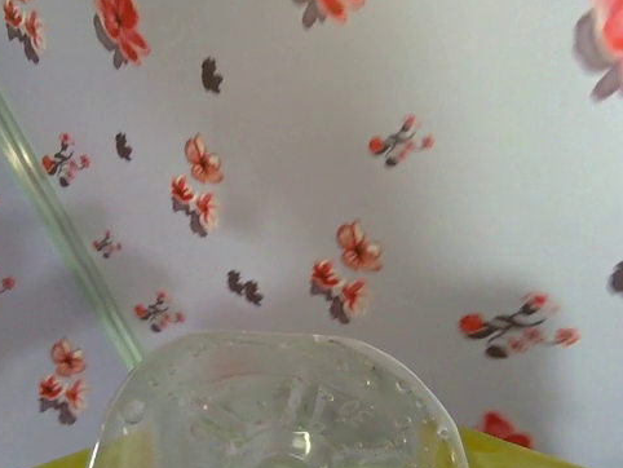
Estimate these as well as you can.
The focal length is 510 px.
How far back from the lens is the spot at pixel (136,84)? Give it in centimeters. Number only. 68.6
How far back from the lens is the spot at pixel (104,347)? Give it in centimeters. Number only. 89.3
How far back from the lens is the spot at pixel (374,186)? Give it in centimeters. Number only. 58.6
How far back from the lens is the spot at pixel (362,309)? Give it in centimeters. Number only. 65.9
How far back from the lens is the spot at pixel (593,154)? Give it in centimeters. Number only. 47.4
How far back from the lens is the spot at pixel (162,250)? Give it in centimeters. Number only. 79.0
